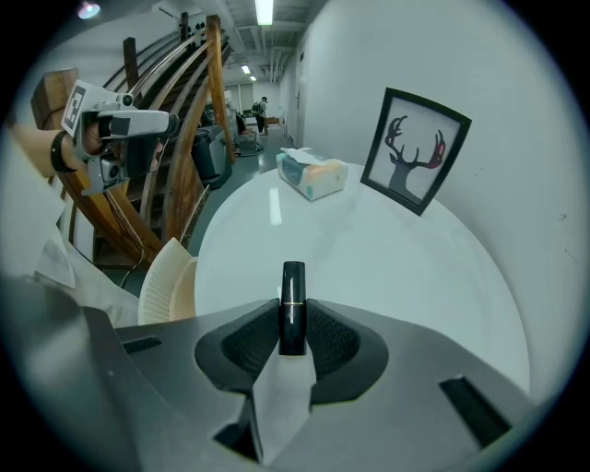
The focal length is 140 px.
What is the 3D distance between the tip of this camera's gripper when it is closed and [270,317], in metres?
0.019

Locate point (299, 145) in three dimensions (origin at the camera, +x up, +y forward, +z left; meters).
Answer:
(1.793, 2.478, -0.085)

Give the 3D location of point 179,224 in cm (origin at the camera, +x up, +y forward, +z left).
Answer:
(8.6, 94.7, 95.6)

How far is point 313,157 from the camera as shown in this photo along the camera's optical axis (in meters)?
0.233

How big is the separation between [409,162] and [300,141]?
276.4 centimetres

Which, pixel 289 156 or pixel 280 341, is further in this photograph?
pixel 289 156

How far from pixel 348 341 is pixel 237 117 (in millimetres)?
3554

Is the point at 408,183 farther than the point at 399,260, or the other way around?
the point at 408,183

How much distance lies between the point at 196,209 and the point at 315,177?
1.441 meters

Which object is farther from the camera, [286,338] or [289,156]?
[289,156]

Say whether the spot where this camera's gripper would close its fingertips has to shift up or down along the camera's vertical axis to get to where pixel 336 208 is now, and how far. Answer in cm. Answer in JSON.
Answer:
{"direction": "up", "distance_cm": 9.8}

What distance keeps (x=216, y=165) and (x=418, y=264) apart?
77.10 inches

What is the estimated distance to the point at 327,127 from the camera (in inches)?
44.37

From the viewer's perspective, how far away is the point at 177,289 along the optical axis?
25.4cm

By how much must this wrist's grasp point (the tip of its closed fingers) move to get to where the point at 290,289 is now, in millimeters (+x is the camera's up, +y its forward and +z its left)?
(5, 8, -3)

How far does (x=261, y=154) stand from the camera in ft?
8.103

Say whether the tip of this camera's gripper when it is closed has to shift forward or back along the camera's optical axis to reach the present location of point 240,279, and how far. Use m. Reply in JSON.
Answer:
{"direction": "forward", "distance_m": 0.041}

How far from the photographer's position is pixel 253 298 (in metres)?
0.135

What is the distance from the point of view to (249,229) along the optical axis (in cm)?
19.8

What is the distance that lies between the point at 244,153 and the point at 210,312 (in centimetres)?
292.1

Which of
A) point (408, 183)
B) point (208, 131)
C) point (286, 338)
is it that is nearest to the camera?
point (286, 338)

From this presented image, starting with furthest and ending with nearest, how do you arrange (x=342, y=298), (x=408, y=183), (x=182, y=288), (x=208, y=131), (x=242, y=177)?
(x=242, y=177) > (x=208, y=131) > (x=182, y=288) > (x=408, y=183) > (x=342, y=298)

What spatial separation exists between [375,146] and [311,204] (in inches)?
7.28

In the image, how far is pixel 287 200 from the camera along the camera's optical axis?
243 millimetres

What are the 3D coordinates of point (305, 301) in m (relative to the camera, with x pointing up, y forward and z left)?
(-0.058, 0.113, -0.009)

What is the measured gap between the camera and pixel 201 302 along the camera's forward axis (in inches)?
4.99

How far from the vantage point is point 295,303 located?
0.362ft
